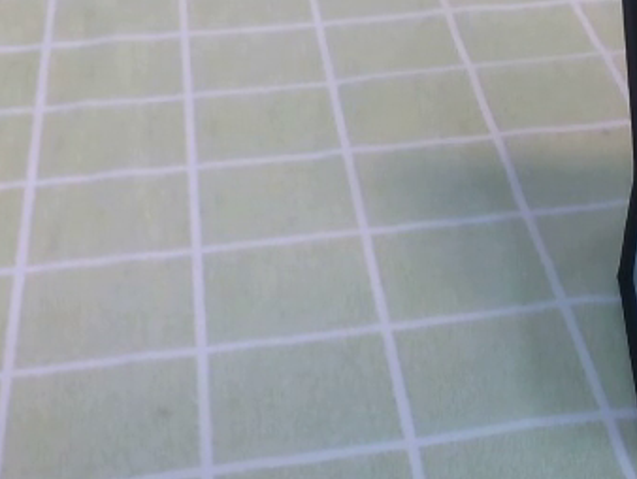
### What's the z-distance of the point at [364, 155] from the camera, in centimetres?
Approximately 38.2 cm.

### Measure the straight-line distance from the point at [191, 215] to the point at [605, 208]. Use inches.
Approximately 5.2 in.

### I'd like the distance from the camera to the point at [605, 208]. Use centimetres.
Approximately 35.2 cm.

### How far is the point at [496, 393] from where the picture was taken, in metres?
Approximately 0.300 m.

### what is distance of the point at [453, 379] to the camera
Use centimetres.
Approximately 30.5 cm.

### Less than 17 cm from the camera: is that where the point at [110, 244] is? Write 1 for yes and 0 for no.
0

